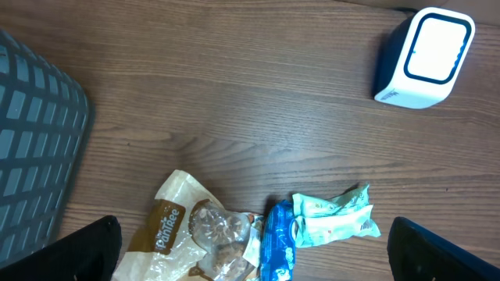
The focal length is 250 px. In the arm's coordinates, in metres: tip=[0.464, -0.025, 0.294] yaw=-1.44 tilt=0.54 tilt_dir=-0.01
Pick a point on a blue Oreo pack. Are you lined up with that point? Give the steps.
Blue Oreo pack: at (278, 241)
Spot straight below the gripper: (234, 177)
Gap right in the image ≈ 0.062 m
Gap up in the image ≈ -0.084 m
Image right, in the arm's axes = (cos(yaw), sin(yaw)) = (cos(-1.44), sin(-1.44)) = (0.130, -0.991)
Image up, in the arm's axes = (-sin(yaw), cos(yaw)) = (0.991, 0.130)
Move = gap right · image right + gap up · image up = 0.062 · (0.130, -0.991) + (-0.084) · (0.991, 0.130) = (-0.075, -0.072) m
Goal = tip + move = (0.464, -0.025) + (-0.075, -0.072) = (0.389, -0.097) m
Length of the move = √((-0.075)² + (-0.072)²) = 0.104 m
Lined up (within 0.02 m)? 0.104 ≥ 0.02, so no
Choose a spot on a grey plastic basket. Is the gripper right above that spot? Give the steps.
Grey plastic basket: at (44, 101)
Spot straight below the gripper: (234, 177)
Gap right in the image ≈ -0.206 m
Gap up in the image ≈ 0.086 m
Image right, in the arm's axes = (cos(yaw), sin(yaw)) = (cos(-1.44), sin(-1.44)) = (0.130, -0.991)
Image up, in the arm's axes = (-sin(yaw), cos(yaw)) = (0.991, 0.130)
Move = gap right · image right + gap up · image up = -0.206 · (0.130, -0.991) + 0.086 · (0.991, 0.130) = (0.058, 0.215) m
Goal = tip + move = (0.464, -0.025) + (0.058, 0.215) = (0.522, 0.190) m
Length of the move = √(0.058² + 0.215²) = 0.223 m
Lined up (within 0.02 m)? 0.223 ≥ 0.02, so no
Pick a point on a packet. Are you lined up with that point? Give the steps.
Packet: at (197, 243)
Spot straight below the gripper: (234, 177)
Gap right in the image ≈ -0.050 m
Gap up in the image ≈ -0.087 m
Image right, in the arm's axes = (cos(yaw), sin(yaw)) = (cos(-1.44), sin(-1.44)) = (0.130, -0.991)
Image up, in the arm's axes = (-sin(yaw), cos(yaw)) = (0.991, 0.130)
Move = gap right · image right + gap up · image up = -0.050 · (0.130, -0.991) + (-0.087) · (0.991, 0.130) = (-0.093, 0.038) m
Goal = tip + move = (0.464, -0.025) + (-0.093, 0.038) = (0.371, 0.013) m
Length of the move = √((-0.093)² + 0.038²) = 0.100 m
Lined up (within 0.02 m)? 0.100 ≥ 0.02, so no
